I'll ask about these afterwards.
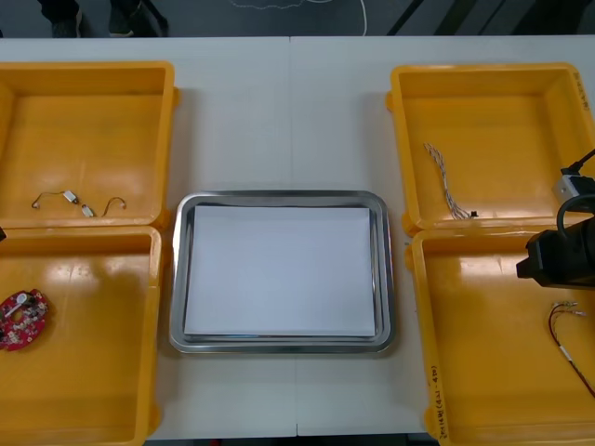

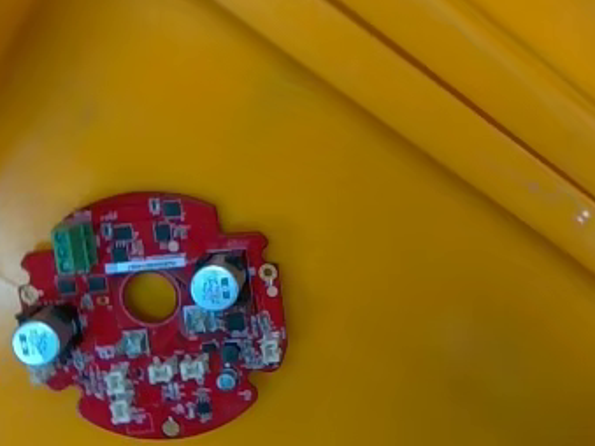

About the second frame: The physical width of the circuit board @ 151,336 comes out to nine centimetres.
